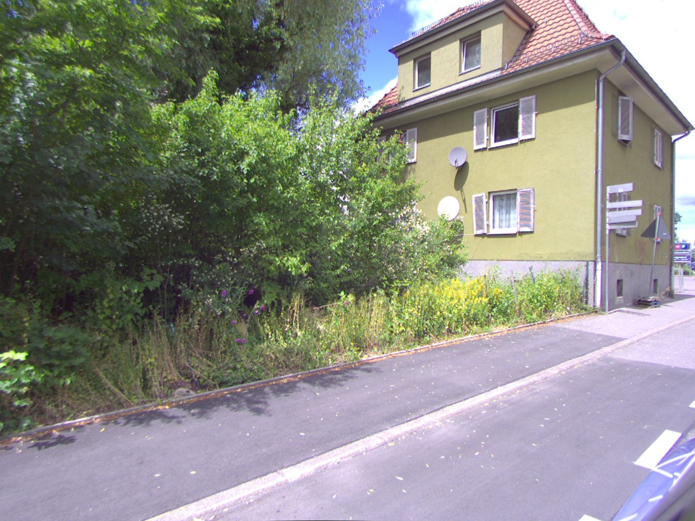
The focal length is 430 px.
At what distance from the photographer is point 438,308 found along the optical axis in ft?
26.1

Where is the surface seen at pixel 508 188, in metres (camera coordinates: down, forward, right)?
(-2.23, 14.10, 5.09)

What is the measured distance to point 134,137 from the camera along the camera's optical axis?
16.6ft

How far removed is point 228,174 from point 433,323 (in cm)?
443

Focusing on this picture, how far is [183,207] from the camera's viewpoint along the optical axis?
6132 mm

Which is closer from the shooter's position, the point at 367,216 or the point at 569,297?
the point at 367,216

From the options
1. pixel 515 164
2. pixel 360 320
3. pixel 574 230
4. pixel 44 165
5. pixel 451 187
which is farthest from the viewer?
pixel 451 187

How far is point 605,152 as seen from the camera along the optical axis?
1252 cm

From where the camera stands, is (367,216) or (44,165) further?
(367,216)

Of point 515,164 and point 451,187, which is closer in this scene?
point 515,164

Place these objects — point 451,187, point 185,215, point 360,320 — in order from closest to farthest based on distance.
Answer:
point 185,215
point 360,320
point 451,187

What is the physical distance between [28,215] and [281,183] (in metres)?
3.32

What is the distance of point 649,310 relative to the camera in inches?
516

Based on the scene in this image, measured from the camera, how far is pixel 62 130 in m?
4.12

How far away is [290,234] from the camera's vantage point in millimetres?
6931

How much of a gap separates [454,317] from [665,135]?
1484 cm

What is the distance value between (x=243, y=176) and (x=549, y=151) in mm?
10164

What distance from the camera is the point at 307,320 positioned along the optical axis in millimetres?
6642

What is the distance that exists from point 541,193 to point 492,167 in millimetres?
1852

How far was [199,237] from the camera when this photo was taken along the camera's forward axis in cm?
698

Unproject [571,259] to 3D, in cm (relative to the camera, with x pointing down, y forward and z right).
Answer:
(-3, 1270, 633)

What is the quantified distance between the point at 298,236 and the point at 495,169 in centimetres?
958

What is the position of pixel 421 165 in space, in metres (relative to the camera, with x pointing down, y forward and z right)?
(-3.46, 16.46, 2.74)
